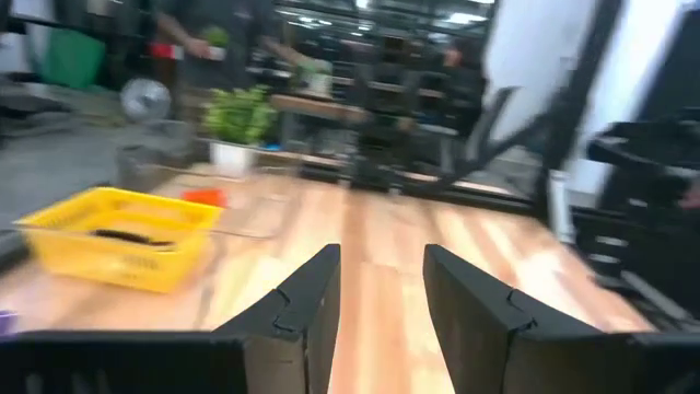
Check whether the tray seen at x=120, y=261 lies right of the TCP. No
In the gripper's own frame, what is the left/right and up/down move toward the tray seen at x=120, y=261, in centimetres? 22.9 cm to the left; 11.1 cm down
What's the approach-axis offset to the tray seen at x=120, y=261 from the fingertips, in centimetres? About 19.4 cm
